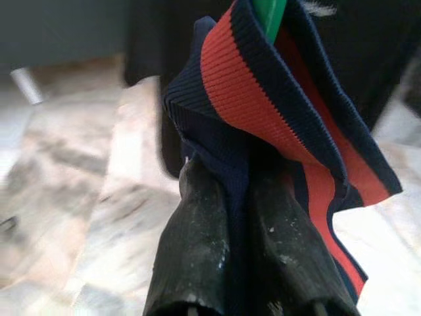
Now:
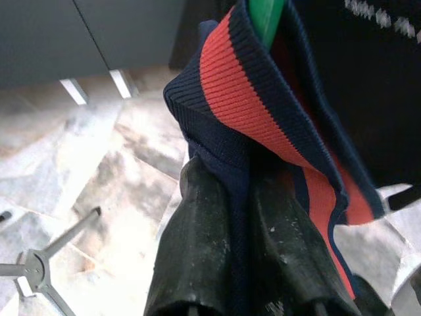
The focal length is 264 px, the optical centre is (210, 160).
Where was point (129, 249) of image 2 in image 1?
[56, 253]
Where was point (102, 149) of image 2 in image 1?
[10, 157]
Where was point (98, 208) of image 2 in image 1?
[12, 218]
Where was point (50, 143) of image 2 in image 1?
out of view
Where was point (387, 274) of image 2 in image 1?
hidden
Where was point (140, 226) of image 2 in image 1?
[67, 227]
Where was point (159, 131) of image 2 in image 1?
[79, 132]
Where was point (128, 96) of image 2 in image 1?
[39, 101]
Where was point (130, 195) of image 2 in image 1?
[52, 199]
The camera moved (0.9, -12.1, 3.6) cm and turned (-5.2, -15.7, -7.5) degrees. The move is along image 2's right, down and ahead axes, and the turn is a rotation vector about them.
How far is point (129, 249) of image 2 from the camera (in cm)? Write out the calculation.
In image 1: (56, 253)
Lens distortion: small
Corrected for the turn = (56, 253) rotated by (5.2, 15.7, 7.5) degrees = (136, 205)
Shift in y = 205 - 249 = -44 px
Pixels from centre = 205 - 160 = 45 px
Depth = (focal length * move down - pixels from centre * move ahead) / shift = (264 * (-12.1) - 45 * 3.6) / (-44) = (-3194.4 - 162) / (-44) = -3356.4 / (-44) = 76.3 cm
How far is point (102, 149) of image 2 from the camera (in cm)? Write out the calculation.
In image 1: (10, 157)
Lens distortion: small
Corrected for the turn = (10, 157) rotated by (5.2, 15.7, 7.5) degrees = (108, 117)
Shift in y = 117 - 149 = -32 px
Pixels from centre = 117 - 160 = -43 px
Depth = (focal length * move down - pixels from centre * move ahead) / shift = (264 * (-12.1) - (-43) * 3.6) / (-32) = (-3194.4 - (-154.8)) / (-32) = -3039.6 / (-32) = 95.0 cm
